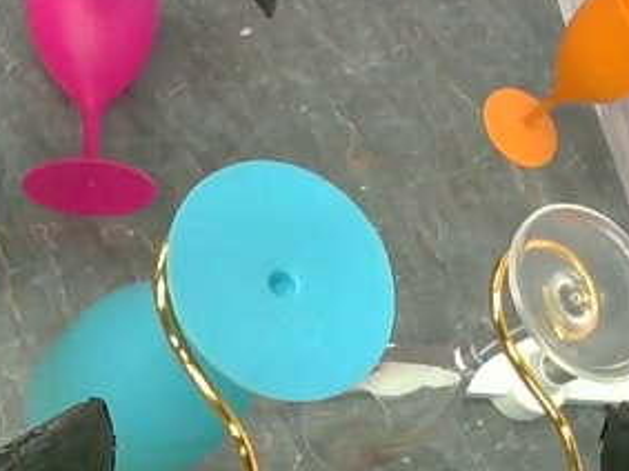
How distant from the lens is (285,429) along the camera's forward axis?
0.54 m

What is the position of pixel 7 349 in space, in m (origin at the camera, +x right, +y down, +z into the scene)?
(-0.173, 0.066, 0.496)

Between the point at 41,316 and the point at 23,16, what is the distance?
0.21 metres

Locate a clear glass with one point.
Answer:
[585,292]

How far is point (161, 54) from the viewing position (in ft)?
2.05

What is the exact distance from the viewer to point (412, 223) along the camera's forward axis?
65.1cm

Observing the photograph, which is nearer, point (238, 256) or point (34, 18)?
point (238, 256)

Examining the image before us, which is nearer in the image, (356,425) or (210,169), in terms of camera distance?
(356,425)

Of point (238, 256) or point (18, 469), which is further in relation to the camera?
point (238, 256)

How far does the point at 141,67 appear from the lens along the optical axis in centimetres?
56.1

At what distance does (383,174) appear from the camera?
65.9cm

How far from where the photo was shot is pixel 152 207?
571 mm

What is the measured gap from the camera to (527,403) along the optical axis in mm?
590

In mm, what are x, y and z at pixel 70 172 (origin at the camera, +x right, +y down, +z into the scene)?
(-139, -35, 511)

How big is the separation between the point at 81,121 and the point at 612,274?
0.38 metres

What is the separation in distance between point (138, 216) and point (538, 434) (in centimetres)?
32.2

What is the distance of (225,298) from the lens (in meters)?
0.25

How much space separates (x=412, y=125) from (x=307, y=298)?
45.2 cm
